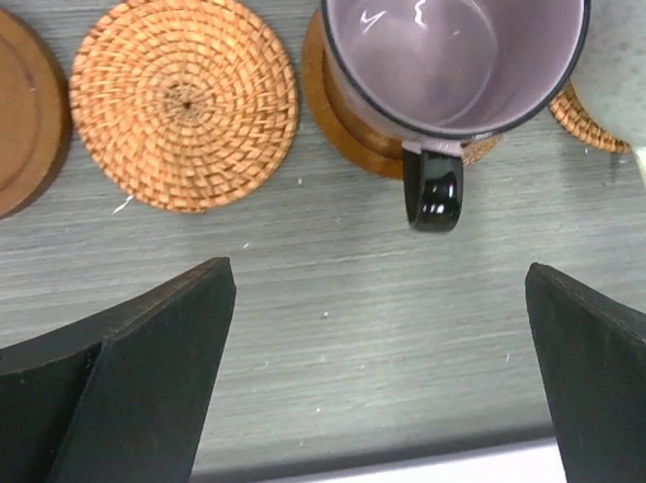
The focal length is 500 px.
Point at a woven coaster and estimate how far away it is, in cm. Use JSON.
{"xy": [184, 98], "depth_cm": 23.8}
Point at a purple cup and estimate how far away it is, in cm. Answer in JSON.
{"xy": [454, 9], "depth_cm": 24.0}
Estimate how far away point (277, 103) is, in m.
0.24
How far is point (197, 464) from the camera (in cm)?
26.2
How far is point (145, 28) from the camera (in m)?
0.23
